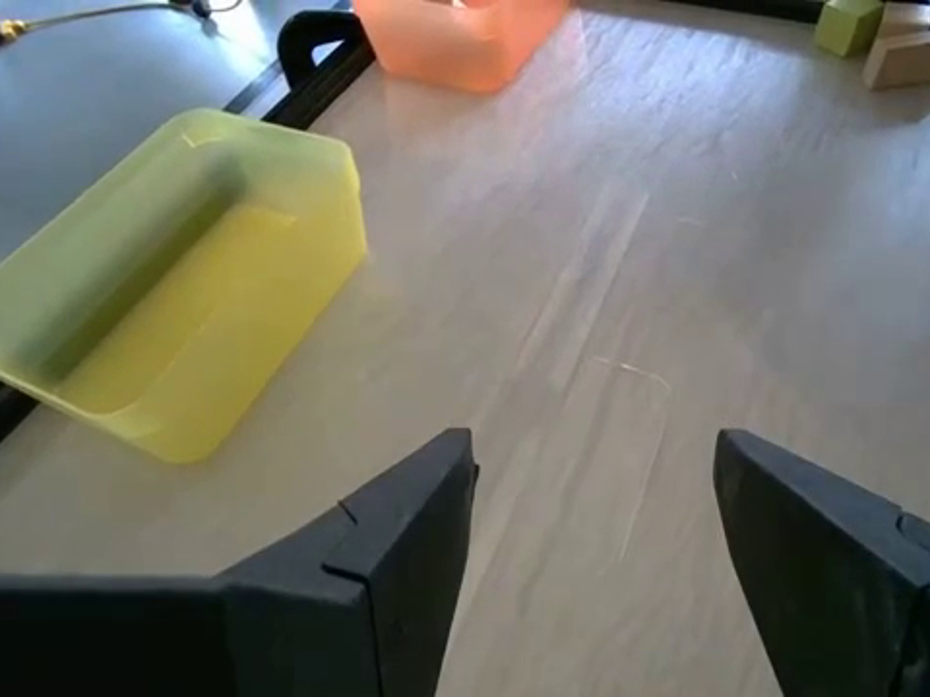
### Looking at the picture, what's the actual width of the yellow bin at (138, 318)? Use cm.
19.1

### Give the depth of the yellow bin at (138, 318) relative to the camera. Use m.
0.362

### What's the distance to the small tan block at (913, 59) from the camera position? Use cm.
42.4

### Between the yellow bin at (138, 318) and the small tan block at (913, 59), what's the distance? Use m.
0.527

